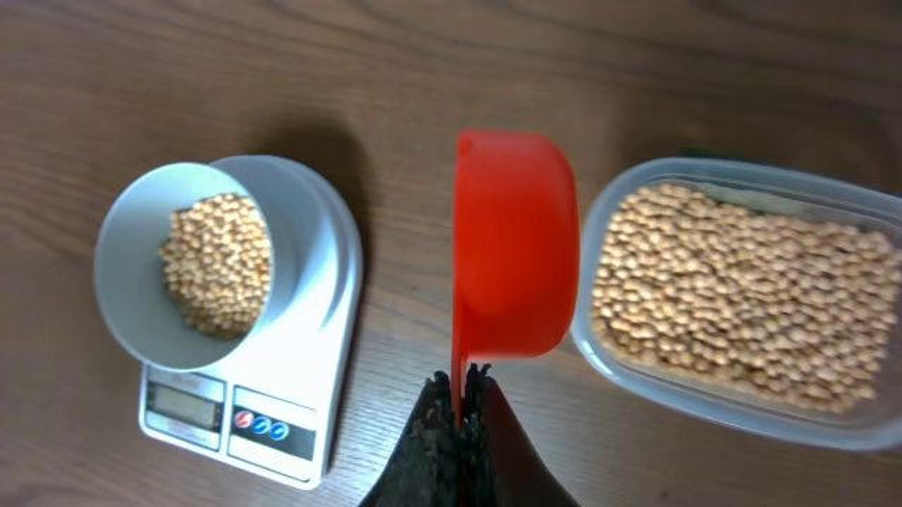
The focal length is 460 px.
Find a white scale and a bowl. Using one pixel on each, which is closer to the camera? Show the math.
White scale: at (245, 410), depth: about 32.1 cm
Bowl: at (138, 310), depth: about 28.3 cm
Comparison: 28.3 < 32.1
Answer: bowl
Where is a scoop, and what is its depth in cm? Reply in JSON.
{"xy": [515, 188], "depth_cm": 9.5}
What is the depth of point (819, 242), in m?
0.227
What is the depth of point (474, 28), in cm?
31.3
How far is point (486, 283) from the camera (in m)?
0.090
